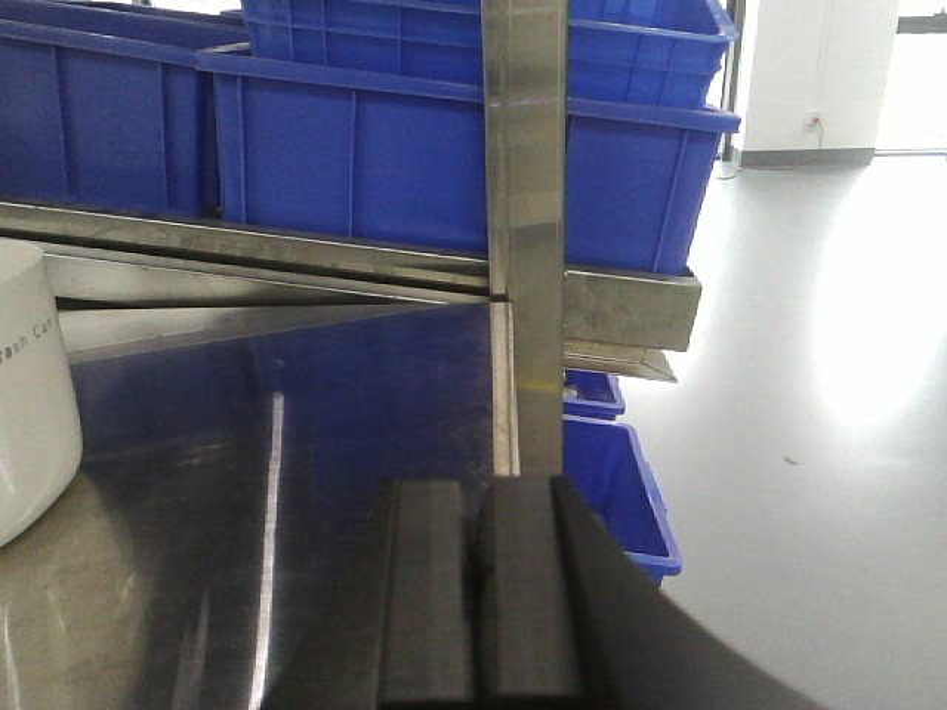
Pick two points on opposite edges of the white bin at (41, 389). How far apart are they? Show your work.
Physical size: about 12.8 cm
Edge pixels: (41, 249), (41, 515)
Apparent size = 515 - 249 = 266 px
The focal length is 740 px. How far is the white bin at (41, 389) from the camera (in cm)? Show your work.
Depth = focal length * physical size / apparent size = 740 * 12.8 / 266 = 35.6 cm
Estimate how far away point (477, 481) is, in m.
0.382
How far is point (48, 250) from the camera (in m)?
0.641
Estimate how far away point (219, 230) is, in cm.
65.5
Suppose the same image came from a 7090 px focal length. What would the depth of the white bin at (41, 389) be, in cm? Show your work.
Depth = focal length * physical size / apparent size = 7090 * 12.8 / 266 = 341.2 cm
